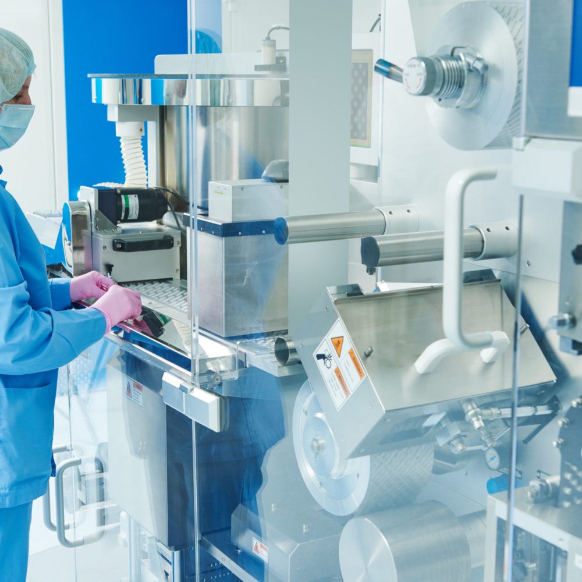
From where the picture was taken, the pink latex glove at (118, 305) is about 3.55 m away.
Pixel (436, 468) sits 2.84 m from the camera.
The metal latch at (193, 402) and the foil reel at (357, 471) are 0.57 m apart.
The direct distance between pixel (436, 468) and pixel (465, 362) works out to 0.27 m.
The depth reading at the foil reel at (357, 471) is 2.95 m.
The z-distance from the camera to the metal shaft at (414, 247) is 2.87 m.
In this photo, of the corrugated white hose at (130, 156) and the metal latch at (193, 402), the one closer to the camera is the metal latch.
